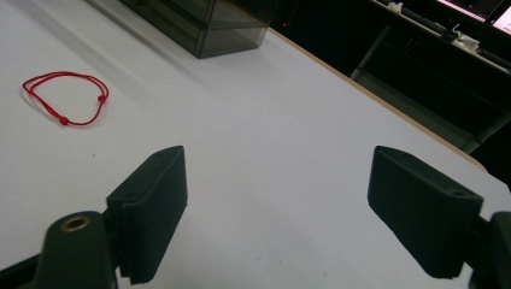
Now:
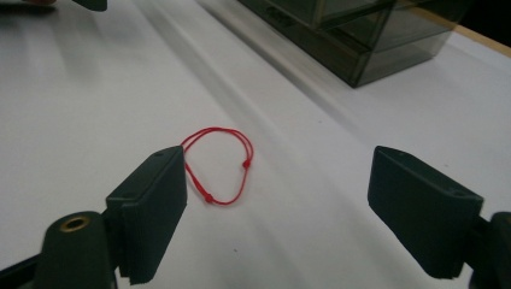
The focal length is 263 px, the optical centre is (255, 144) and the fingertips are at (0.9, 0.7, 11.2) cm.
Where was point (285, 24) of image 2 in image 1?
[137, 3]
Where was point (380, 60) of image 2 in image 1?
[216, 39]
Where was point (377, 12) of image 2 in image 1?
[207, 1]
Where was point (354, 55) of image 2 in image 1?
[195, 30]
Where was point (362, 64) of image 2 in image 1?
[202, 38]
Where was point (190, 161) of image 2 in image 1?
[39, 94]
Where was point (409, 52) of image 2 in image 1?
[238, 38]
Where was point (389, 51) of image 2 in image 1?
[222, 31]
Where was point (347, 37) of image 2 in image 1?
[187, 14]
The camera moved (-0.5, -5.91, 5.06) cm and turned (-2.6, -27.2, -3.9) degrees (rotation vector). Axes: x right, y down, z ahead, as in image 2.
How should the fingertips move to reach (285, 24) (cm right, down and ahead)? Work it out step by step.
Same point in image 1: (137, 3)
Lens distortion: small
Corrected for the turn = (137, 3) rotated by (2.6, 27.2, 3.9) degrees = (277, -4)
Parallax in y = -4 - 24 = -28 px
Pixels from centre = -4 - 144 = -148 px
Depth = (focal length * move down - pixels from centre * move ahead) / parallax = (263 * (-5.91) - (-148) * 5.06) / (-28) = (-1554.33 - (-748.88)) / (-28) = -805.45 / (-28) = 28.8 cm
Right of the camera = (x - centre x) * depth / focal length = (285 - 255) * 28.8 / 263 = 3.3 cm
Down from the camera = (y - centre y) * depth / focal length = (24 - 144) * 28.8 / 263 = -13.1 cm
From the fingertips = (right, down, depth) - fingertips = (3.3, -13.1, 28.8) - (0.9, 0.7, 11.2) = (2.4, -13.8, 17.6) cm
If I closed now, would that point be between the fingertips? no
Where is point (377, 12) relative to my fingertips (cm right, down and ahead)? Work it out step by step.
Same point in image 1: (207, 1)
Lens distortion: small
Corrected for the turn = (207, 1) rotated by (2.6, 27.2, 3.9) degrees = (346, -19)
Parallax in x = 346 - 377 = -31 px
Pixels from centre = 346 - 255 = 91 px
Depth = (focal length * move right - pixels from centre * move ahead) / parallax = (263 * (-0.5) - 91 * 5.06) / (-31) = (-131.5 - 460.46) / (-31) = -591.96 / (-31) = 19.1 cm
Right of the camera: about 9.0 cm
Down from the camera: about -9.7 cm
From the fingertips = (right, down, depth) - fingertips = (9.0, -9.7, 19.1) - (0.9, 0.7, 11.2) = (8.1, -10.4, 7.9) cm
If I closed now, would that point be between the fingertips? no
